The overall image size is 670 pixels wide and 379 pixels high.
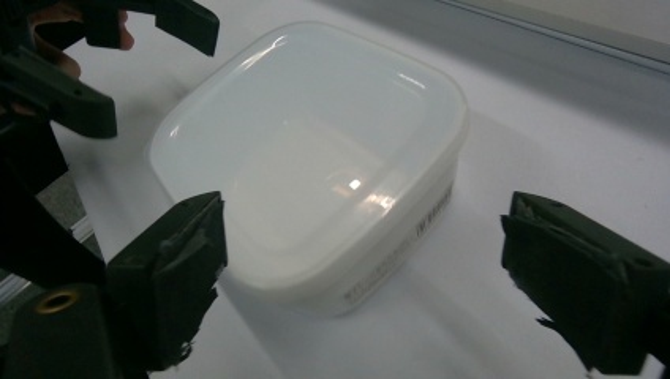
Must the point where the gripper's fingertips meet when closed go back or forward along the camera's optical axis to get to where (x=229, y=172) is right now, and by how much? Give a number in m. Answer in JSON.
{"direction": "forward", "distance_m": 0.030}

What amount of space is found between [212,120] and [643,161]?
205 millimetres

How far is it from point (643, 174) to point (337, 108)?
14.7cm

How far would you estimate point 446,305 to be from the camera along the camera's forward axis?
0.507 ft

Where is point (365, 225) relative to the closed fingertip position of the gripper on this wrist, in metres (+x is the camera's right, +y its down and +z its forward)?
(0.002, 0.005, 0.002)

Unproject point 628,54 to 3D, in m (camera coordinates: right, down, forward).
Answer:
(0.162, -0.074, 0.188)

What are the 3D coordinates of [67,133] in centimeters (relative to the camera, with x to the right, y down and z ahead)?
(-23.8, -5.0, 30.4)

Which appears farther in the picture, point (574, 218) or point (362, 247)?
point (362, 247)

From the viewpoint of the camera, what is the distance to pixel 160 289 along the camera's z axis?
61mm

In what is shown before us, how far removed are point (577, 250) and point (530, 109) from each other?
0.495ft

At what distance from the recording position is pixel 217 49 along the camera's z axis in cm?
31.0

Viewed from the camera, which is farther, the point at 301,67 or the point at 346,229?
the point at 301,67

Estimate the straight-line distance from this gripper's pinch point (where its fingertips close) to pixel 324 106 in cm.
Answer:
5.5

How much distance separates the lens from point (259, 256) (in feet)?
0.39

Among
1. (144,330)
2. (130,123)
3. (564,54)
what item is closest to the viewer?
(144,330)

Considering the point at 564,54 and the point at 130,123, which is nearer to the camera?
the point at 564,54

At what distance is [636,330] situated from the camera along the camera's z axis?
61 millimetres

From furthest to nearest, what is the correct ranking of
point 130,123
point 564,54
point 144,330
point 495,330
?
point 130,123 → point 564,54 → point 495,330 → point 144,330

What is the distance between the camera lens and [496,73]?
0.21 metres

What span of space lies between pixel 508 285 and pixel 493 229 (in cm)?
2.7

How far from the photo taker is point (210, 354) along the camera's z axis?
0.566ft

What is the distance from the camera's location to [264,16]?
318mm

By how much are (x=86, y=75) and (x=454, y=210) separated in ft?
1.26

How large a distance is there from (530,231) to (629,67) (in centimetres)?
17.7

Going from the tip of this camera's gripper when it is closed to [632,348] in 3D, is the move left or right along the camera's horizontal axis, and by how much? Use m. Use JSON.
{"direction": "right", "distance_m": 0.045}

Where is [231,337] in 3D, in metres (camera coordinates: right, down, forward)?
(-0.052, 0.075, 0.174)

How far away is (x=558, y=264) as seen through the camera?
0.07 m
